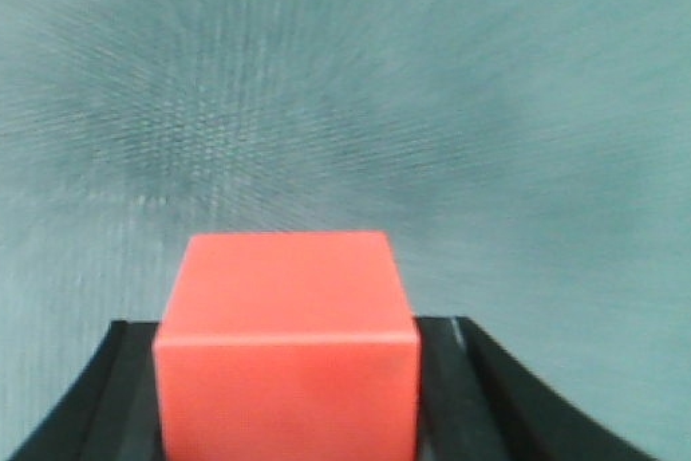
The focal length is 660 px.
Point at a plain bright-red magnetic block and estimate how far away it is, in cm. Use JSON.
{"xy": [287, 343], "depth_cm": 8.4}
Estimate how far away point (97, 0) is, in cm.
14.7
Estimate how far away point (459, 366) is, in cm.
9.9
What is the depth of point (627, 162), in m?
0.150
